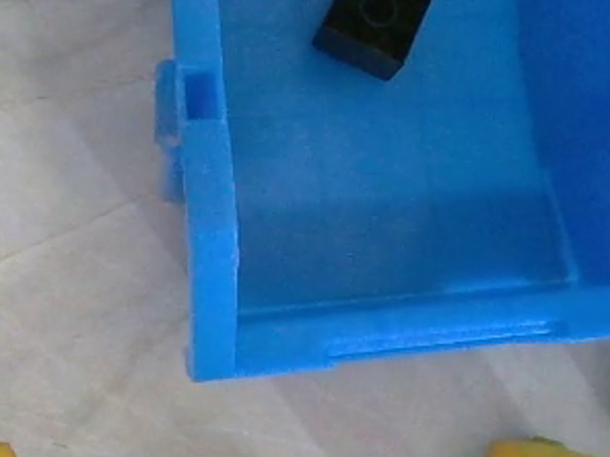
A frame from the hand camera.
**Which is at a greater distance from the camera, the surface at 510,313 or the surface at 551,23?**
the surface at 551,23

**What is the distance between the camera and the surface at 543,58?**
30.1 centimeters

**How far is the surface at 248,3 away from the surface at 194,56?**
12.5 centimeters

